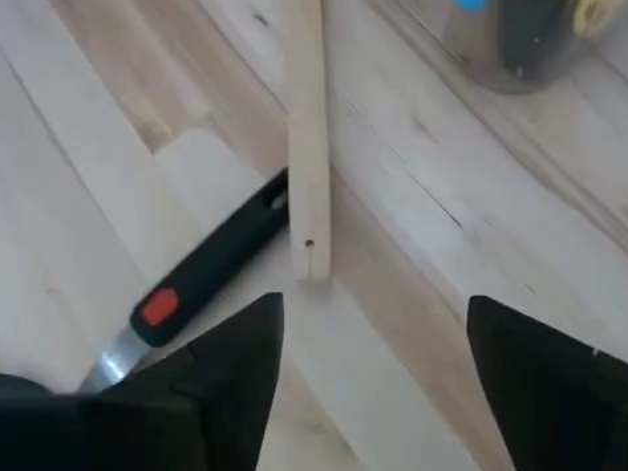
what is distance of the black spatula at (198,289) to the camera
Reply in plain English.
The distance between the lens and the black spatula at (198,289) is 22.2 centimeters.
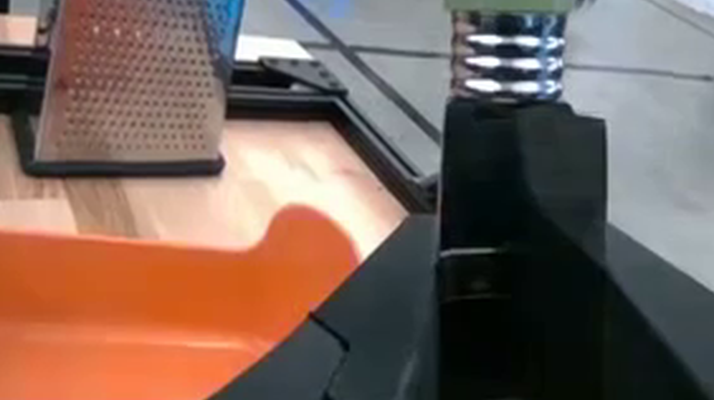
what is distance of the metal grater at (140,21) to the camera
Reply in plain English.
The distance between the lens and the metal grater at (140,21) is 50.5 centimeters.
